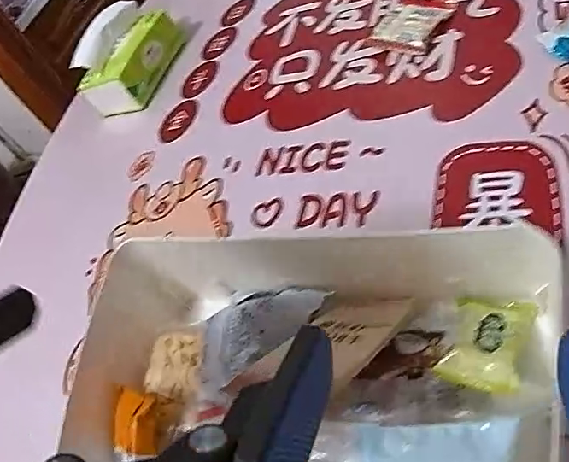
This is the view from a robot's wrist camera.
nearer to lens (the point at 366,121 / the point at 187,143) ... The point at 366,121
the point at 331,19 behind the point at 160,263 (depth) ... 6.7 in
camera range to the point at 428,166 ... 15.6 in
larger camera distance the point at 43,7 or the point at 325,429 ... The point at 43,7
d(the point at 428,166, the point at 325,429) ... 9.3 in
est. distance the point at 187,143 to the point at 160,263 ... 8.2 in
